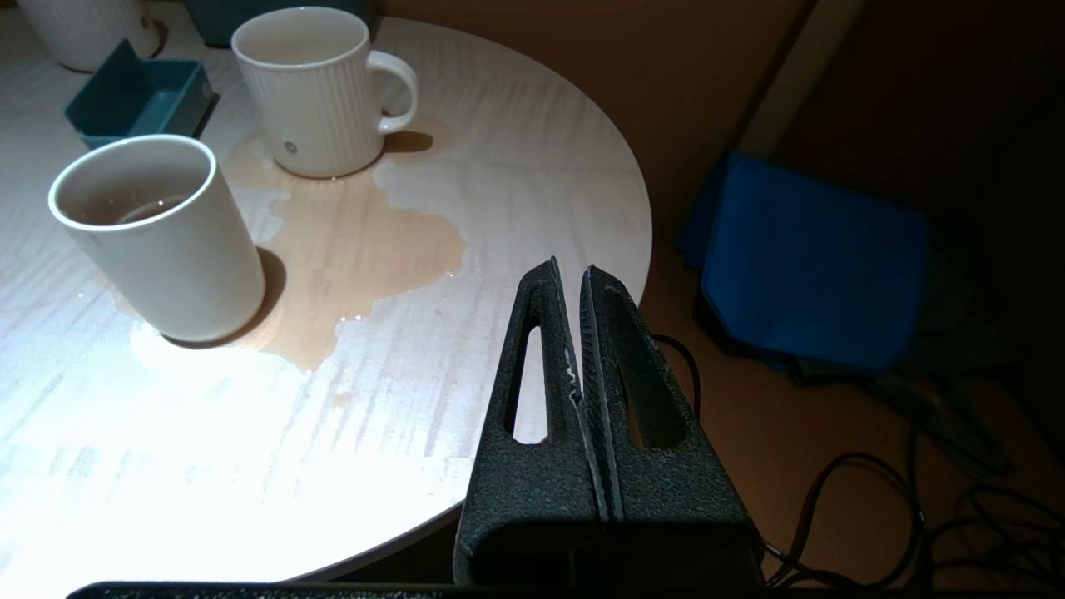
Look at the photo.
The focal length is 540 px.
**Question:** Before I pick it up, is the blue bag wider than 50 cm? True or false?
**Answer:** False.

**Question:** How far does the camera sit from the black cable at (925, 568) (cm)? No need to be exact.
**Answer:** 53

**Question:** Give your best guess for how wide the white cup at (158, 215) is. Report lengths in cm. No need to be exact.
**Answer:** 7

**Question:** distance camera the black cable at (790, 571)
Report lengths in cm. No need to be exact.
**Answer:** 52

